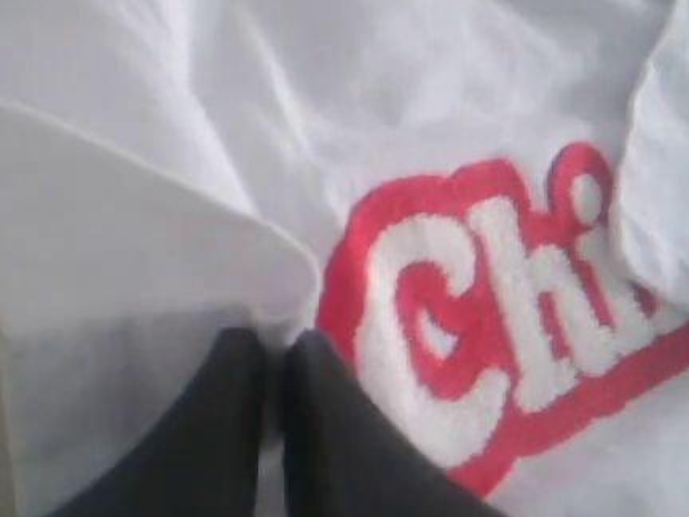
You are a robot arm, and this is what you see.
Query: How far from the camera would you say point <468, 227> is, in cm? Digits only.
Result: 23.8
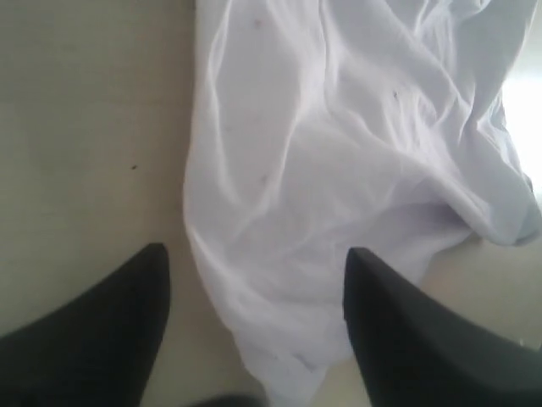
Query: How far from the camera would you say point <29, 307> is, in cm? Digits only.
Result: 13.3
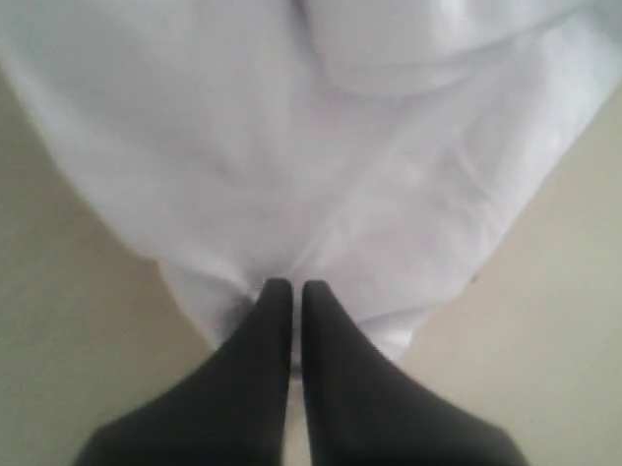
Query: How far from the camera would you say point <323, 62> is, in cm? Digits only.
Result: 14.3
